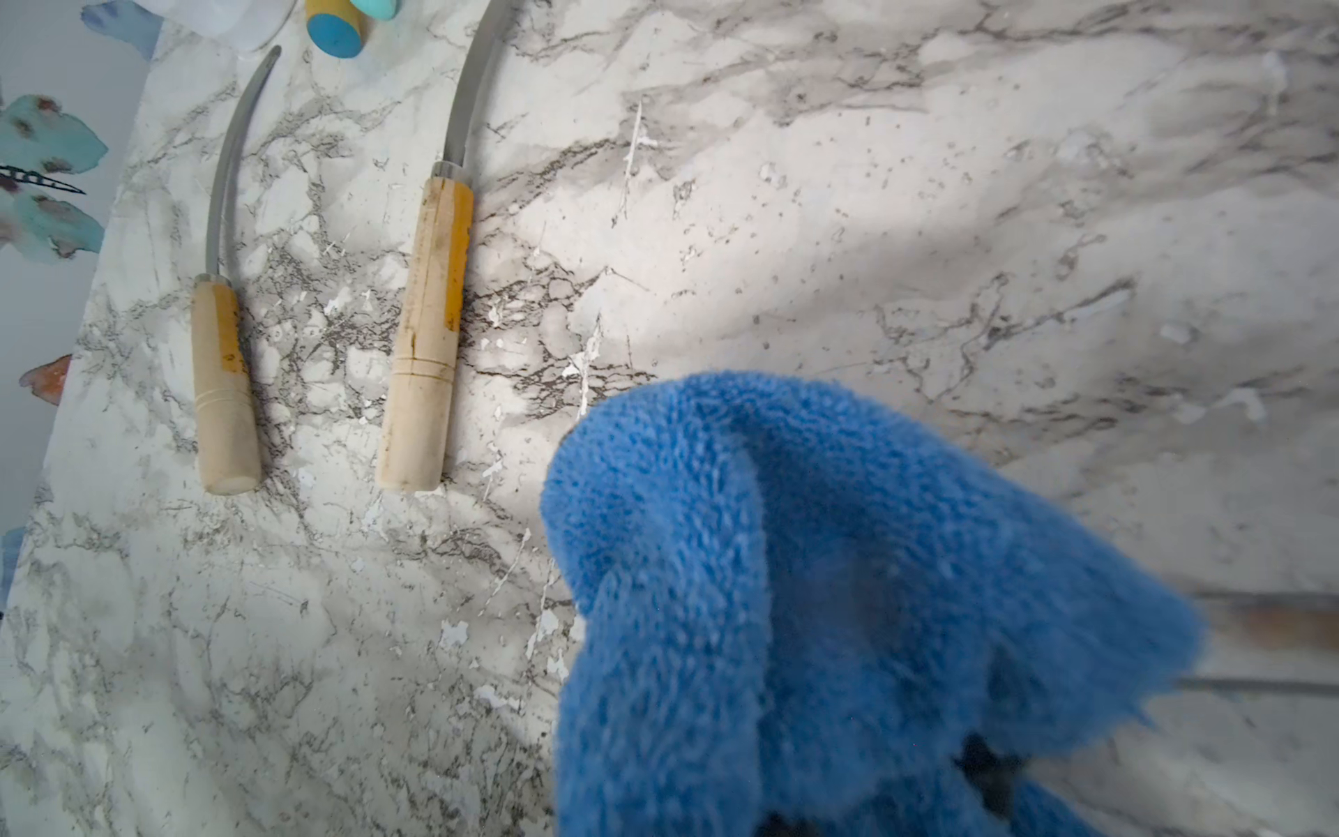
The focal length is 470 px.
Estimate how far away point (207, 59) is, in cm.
36.0
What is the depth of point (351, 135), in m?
0.270
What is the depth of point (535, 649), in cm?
17.5
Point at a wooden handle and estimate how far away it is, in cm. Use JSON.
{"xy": [415, 423], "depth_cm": 18.9}
